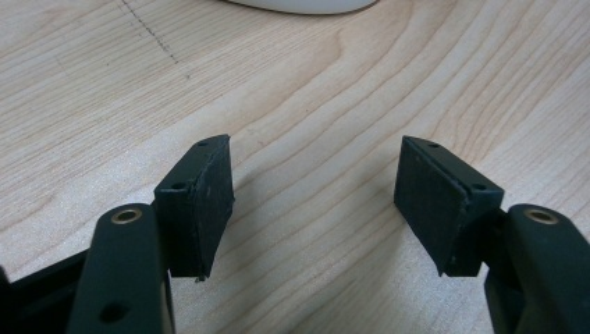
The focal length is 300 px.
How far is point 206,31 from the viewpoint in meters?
0.144

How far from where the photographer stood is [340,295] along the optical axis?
0.094m

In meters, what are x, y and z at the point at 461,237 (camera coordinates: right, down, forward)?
(0.038, 0.016, 0.068)

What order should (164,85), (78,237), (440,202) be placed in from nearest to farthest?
(440,202) → (78,237) → (164,85)

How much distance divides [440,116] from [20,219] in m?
0.161

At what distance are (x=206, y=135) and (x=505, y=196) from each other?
0.377 feet

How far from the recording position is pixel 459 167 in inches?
2.91

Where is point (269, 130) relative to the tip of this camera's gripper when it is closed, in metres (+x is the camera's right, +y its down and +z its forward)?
(-0.020, -0.017, 0.009)

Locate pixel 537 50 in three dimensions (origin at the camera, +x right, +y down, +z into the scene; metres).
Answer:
(0.117, -0.056, 0.145)

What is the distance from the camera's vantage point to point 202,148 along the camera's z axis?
0.087 meters

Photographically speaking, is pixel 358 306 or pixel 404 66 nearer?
pixel 358 306

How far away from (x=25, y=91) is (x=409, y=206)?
0.516 feet

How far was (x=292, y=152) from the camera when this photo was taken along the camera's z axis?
0.382 ft

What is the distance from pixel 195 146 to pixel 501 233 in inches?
3.13

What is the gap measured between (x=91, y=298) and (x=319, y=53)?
0.126 meters

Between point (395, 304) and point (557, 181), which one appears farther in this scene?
point (557, 181)

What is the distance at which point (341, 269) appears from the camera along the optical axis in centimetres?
9.8

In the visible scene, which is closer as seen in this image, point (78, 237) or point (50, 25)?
point (78, 237)

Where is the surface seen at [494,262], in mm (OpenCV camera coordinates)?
(44, 21, 65)

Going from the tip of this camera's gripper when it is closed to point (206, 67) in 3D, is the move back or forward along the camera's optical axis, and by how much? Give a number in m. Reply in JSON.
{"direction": "forward", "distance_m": 0.022}

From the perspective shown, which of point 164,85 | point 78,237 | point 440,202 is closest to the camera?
point 440,202

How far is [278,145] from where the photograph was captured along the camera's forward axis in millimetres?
117

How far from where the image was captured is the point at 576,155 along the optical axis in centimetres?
11.9

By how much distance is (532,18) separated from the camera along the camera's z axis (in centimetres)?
15.5

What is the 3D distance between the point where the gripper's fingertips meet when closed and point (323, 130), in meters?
0.019

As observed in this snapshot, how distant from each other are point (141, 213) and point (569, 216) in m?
0.139

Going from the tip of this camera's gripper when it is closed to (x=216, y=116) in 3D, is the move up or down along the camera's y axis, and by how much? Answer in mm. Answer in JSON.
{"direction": "up", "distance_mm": 23}
